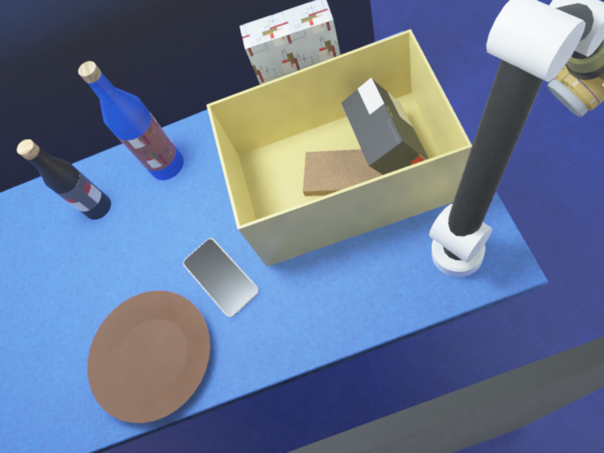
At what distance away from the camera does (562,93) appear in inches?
34.49

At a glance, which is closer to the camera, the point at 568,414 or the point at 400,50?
the point at 400,50

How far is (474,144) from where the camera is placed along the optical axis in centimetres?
68.7

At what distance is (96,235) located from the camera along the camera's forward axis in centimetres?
109.8

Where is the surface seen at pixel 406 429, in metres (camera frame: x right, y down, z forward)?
(0.089, 0.174, 0.460)

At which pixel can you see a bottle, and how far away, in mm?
(67, 181), 992 mm

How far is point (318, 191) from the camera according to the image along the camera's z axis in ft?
3.31

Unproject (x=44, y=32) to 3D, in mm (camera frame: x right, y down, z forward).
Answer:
(-568, -428, 1189)

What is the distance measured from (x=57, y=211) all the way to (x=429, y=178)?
780 millimetres

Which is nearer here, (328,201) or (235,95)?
(328,201)

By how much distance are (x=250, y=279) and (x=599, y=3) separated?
67.6 centimetres

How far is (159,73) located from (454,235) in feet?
3.02

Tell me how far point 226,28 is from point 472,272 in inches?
33.58

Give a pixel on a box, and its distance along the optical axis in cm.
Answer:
[383,129], 90.3 cm

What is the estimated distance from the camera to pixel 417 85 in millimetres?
1005

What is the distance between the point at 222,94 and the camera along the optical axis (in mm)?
1518

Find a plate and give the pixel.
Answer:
(148, 356)

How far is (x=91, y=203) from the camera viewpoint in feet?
3.50

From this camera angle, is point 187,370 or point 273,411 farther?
point 273,411

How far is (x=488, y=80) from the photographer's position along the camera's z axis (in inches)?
80.73

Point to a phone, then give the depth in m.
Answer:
(220,278), 0.990 m
